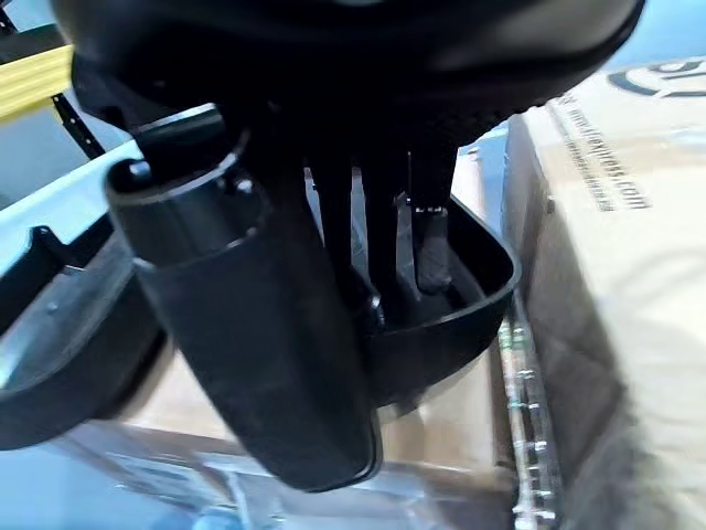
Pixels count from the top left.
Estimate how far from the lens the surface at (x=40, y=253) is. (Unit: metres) 0.26 m, roughly.
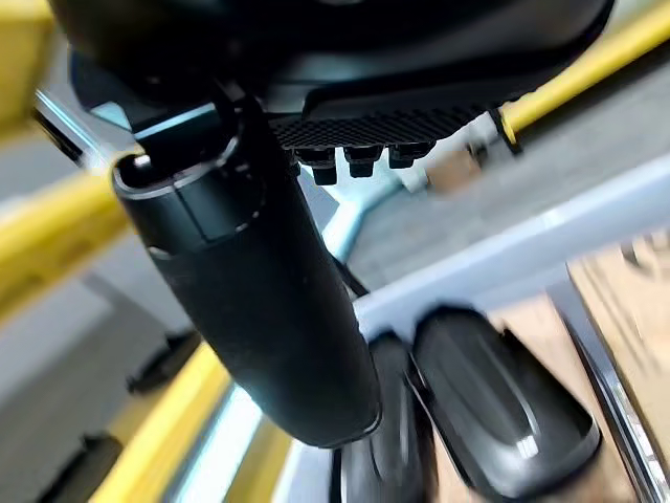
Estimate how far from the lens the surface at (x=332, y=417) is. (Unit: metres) 0.09 m, roughly.
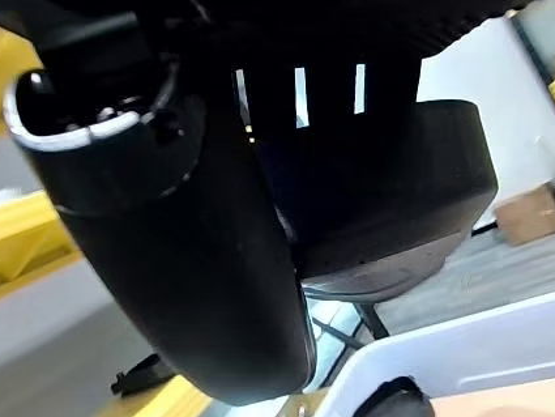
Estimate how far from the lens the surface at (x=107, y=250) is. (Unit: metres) 0.07 m, roughly.
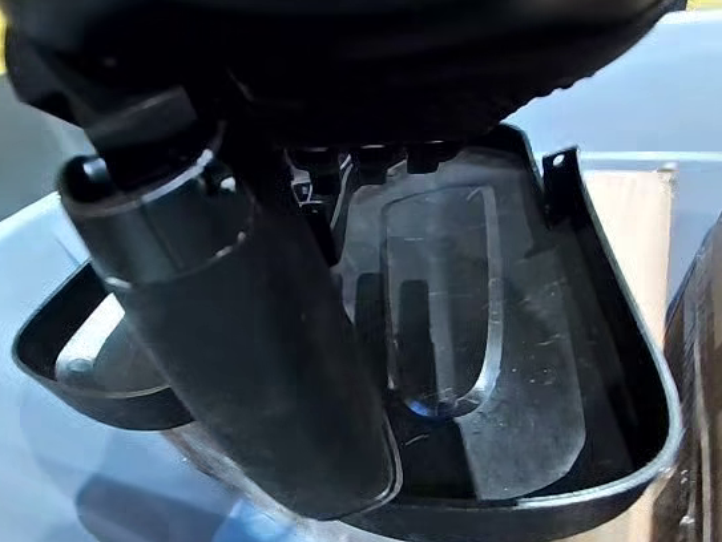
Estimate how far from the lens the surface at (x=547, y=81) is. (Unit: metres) 0.06 m, roughly.
